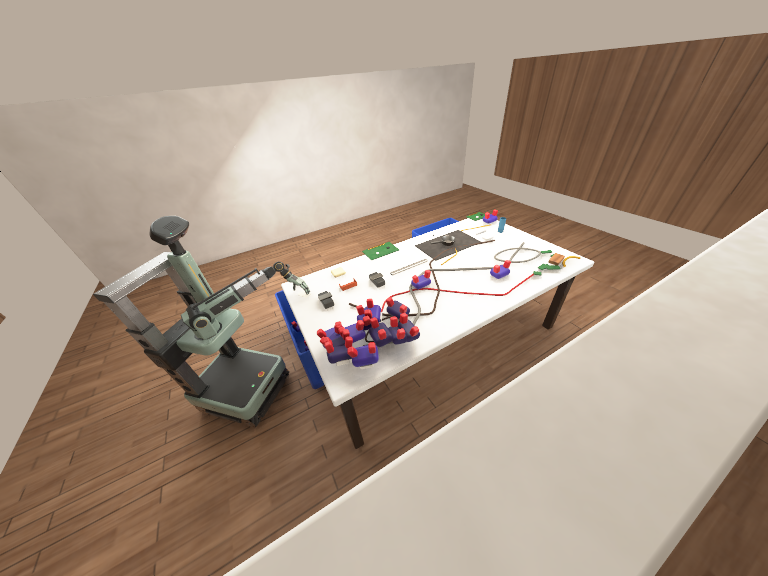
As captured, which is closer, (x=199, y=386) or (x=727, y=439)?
(x=727, y=439)

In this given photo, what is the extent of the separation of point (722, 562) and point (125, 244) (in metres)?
5.580

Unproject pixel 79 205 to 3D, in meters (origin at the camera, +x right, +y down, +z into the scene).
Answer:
(-3.362, -0.911, 2.983)

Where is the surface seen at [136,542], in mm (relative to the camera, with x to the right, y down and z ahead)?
(-1396, 1436, 1524)

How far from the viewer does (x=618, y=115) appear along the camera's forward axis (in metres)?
3.875

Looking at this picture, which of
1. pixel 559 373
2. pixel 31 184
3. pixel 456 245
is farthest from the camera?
pixel 31 184

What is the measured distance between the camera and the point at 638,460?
0.305 metres

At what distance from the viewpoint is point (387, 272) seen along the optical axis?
6.915ft

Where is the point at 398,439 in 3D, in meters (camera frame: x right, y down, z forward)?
(0.099, 1.036, 1.849)

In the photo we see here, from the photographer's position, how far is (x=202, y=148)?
3.248 metres

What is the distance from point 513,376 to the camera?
215.4cm

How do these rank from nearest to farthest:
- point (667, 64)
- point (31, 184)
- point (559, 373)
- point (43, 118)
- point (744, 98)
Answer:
point (559, 373) → point (43, 118) → point (31, 184) → point (744, 98) → point (667, 64)

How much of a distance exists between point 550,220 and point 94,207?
19.527ft

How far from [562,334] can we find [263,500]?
2.626 metres

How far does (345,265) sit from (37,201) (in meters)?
3.421

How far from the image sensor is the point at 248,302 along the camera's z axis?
3147mm

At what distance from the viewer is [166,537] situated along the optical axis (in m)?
1.532

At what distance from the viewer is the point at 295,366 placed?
7.834ft

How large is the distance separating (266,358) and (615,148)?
5464 mm

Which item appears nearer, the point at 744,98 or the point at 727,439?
the point at 727,439

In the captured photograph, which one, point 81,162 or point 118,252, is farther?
point 118,252

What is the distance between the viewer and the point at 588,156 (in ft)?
14.338

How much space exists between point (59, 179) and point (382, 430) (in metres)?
4.089
